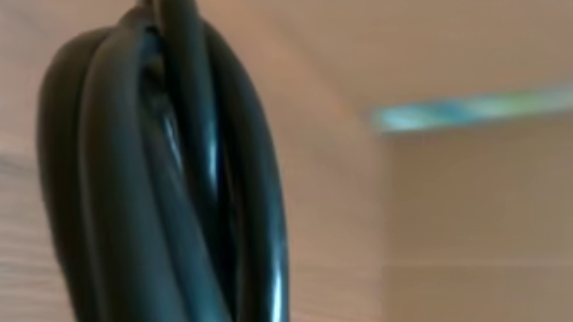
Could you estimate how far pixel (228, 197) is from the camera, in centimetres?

7.9 cm

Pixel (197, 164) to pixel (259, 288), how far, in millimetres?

19 mm

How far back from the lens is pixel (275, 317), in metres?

0.074 m

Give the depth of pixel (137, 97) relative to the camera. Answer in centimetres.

6.6 cm

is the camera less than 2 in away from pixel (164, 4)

no

